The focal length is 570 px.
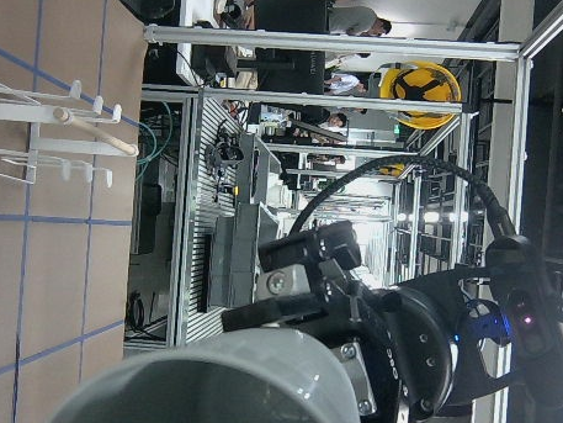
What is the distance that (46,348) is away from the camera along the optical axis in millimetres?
1043

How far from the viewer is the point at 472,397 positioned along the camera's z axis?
0.297 meters

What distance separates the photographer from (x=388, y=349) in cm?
26.0

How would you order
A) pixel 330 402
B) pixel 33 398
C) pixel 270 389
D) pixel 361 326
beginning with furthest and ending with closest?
pixel 33 398 > pixel 361 326 > pixel 270 389 > pixel 330 402

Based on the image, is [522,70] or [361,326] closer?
[361,326]

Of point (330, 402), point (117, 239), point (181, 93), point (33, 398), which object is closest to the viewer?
point (330, 402)

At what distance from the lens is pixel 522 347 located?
10.88 inches

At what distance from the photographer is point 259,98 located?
6.753 feet

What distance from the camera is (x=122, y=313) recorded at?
1399mm

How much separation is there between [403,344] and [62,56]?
94.6 cm

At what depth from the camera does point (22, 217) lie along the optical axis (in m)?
0.951

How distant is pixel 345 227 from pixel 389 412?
0.084m

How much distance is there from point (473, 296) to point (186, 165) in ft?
5.853

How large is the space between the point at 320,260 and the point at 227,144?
216.2 cm

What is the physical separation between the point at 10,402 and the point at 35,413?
0.087m

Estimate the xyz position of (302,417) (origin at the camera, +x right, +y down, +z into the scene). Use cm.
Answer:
(0.7, 7.0, 19.2)

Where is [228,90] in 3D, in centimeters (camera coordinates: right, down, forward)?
(-18.7, -42.9, 206.8)

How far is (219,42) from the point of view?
1.409 m

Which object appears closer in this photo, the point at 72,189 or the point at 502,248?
the point at 502,248

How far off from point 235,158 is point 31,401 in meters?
1.546

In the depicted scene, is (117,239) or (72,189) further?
(117,239)

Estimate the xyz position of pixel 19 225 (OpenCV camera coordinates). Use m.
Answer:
(-0.420, 0.022, 0.940)

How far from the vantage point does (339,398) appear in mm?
142
